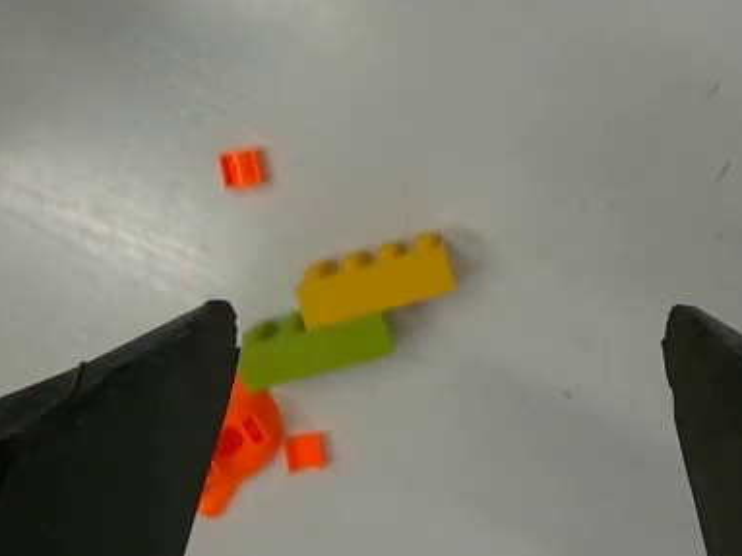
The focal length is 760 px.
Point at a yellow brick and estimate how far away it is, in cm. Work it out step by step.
Position in the image: (363, 285)
Endpoints: (299, 299), (447, 260)
Span in pixels = sqrt((447 - 299)^2 + (299 - 260)^2) = 153 px
Real span: about 6.3 cm
Distance = focal length * real span / span in pixels = 760 * 6.3 / 153 = 31.3 cm
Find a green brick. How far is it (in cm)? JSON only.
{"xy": [279, 353], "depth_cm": 31.3}
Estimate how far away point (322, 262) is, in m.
0.330
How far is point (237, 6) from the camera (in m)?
0.328
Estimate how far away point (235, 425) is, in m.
0.329
